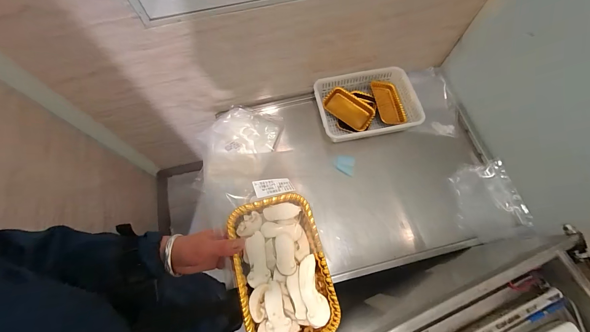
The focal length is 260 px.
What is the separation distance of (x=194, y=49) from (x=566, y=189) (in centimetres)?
120.3

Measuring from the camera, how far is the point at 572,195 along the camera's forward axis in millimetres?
804

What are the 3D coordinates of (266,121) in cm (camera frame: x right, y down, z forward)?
(-10.6, -16.8, 98.3)

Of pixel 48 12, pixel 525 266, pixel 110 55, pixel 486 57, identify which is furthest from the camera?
pixel 486 57

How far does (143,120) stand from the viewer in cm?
93.9

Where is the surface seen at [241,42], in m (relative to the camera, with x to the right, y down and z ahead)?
(-0.154, -0.357, 0.751)

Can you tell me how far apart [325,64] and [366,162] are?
0.372 metres

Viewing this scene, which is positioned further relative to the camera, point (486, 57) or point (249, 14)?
point (486, 57)

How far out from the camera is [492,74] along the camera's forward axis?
930 mm

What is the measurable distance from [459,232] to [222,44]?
92.3cm

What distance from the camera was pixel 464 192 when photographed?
0.882 metres

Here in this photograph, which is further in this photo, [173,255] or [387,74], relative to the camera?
[387,74]

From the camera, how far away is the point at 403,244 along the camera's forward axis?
834 millimetres

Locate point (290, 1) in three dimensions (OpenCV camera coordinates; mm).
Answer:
(-12, -425, 670)

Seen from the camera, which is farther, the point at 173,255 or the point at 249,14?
the point at 249,14

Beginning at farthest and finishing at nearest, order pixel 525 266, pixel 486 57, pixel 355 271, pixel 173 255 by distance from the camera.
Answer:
pixel 486 57
pixel 355 271
pixel 525 266
pixel 173 255

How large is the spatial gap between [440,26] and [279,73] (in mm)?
552

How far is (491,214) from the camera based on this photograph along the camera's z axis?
0.847m

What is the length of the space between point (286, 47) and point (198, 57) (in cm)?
26.7

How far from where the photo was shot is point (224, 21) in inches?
26.57

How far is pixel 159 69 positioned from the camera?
75.7 cm

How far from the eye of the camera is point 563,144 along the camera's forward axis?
848 millimetres

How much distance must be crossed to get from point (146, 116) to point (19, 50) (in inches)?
13.97
